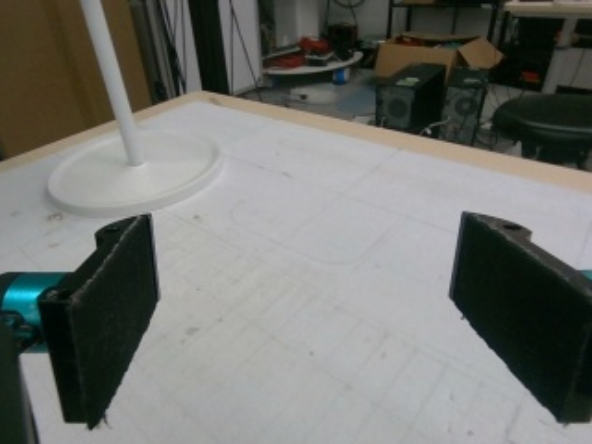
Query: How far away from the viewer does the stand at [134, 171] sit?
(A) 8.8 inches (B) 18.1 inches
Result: B
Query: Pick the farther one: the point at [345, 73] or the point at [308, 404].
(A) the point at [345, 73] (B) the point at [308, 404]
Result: A
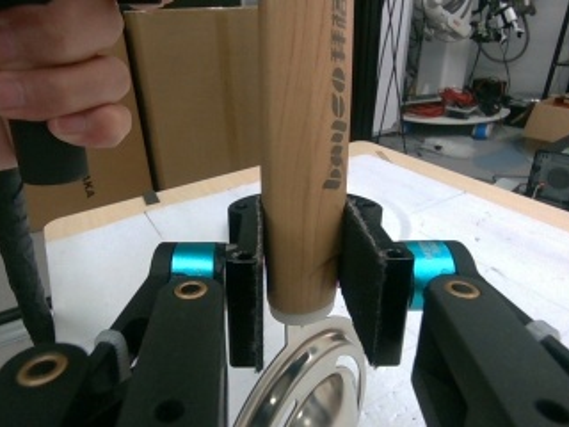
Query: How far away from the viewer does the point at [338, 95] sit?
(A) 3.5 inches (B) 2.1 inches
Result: A
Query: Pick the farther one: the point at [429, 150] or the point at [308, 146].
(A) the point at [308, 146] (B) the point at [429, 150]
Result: B
